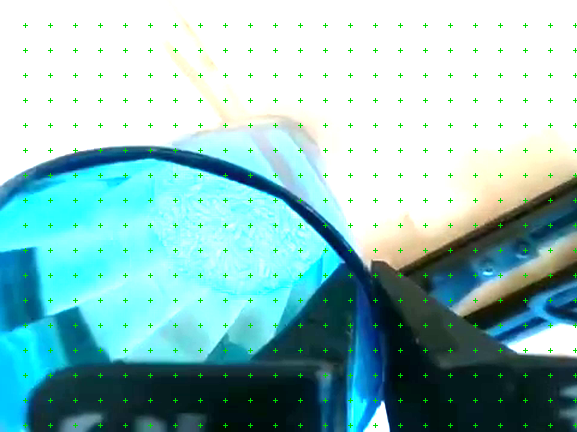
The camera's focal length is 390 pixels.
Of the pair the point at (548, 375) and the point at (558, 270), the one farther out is the point at (558, 270).
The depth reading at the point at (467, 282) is 0.21 m.
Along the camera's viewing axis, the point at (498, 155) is 0.21 m out.
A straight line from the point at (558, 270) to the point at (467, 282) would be 0.06 m long.
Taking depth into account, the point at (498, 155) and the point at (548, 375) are 0.20 m apart.
